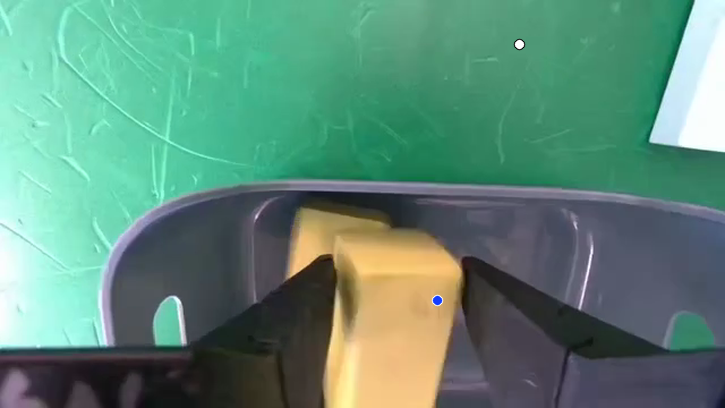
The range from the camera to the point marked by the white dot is 12.3 centimeters.
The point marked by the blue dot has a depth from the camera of 9.5 centimeters.
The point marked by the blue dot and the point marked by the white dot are 9.0 centimeters apart.
